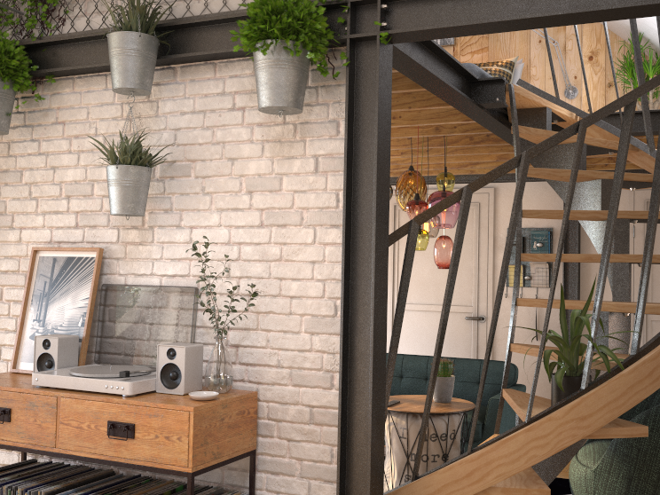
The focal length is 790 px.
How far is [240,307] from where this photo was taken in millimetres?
3292

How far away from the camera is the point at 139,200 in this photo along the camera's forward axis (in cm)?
331

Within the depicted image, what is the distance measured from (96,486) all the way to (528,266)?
16.8ft

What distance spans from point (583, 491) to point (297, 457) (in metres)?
1.80

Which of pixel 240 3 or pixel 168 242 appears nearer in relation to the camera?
pixel 240 3

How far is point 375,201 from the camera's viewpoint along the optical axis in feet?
9.61

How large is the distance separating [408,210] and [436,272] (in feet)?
9.33

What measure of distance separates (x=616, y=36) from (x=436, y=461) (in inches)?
176

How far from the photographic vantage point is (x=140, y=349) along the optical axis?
11.4ft

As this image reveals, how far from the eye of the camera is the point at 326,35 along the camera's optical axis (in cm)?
305

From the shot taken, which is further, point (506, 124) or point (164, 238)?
point (506, 124)

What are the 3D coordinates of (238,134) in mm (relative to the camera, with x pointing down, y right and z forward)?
(-477, -386, 3331)

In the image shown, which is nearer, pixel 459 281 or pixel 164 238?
pixel 164 238

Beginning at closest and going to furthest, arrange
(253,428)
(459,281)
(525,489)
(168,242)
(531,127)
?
(525,489) < (253,428) < (168,242) < (531,127) < (459,281)

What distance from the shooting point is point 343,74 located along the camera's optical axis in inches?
123

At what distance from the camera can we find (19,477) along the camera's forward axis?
11.0 ft

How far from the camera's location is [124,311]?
139 inches

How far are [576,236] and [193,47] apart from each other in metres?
4.80

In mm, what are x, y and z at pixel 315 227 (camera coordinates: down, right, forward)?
(-80, -58, 3150)

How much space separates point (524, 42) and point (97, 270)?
5.33 metres

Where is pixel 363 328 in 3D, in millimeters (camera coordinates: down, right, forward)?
(309, 127, 2995)

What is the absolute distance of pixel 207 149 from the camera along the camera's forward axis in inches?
134

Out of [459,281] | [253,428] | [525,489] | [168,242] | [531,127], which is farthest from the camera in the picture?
[459,281]
